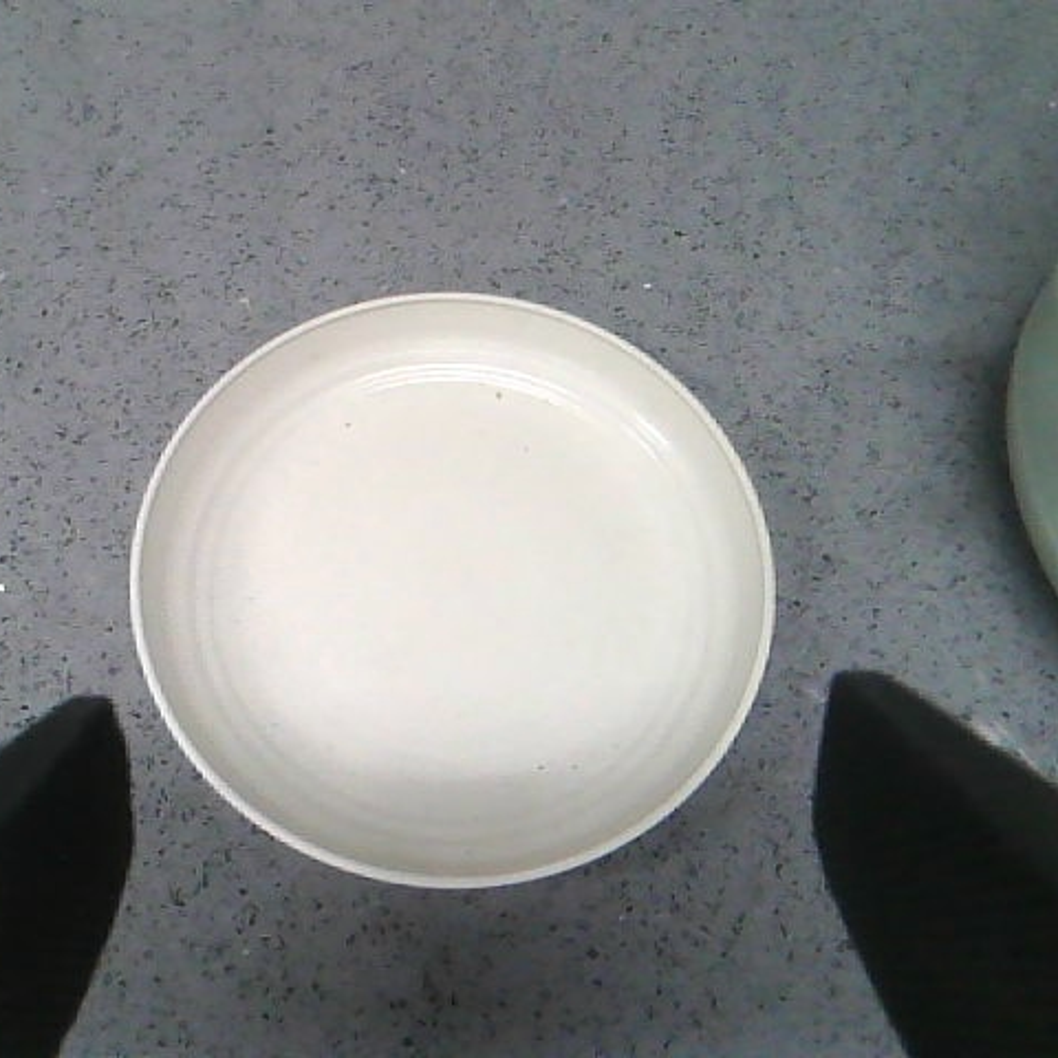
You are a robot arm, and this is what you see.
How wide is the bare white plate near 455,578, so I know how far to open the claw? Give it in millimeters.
190 mm.
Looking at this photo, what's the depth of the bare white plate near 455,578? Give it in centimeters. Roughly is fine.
35 cm.
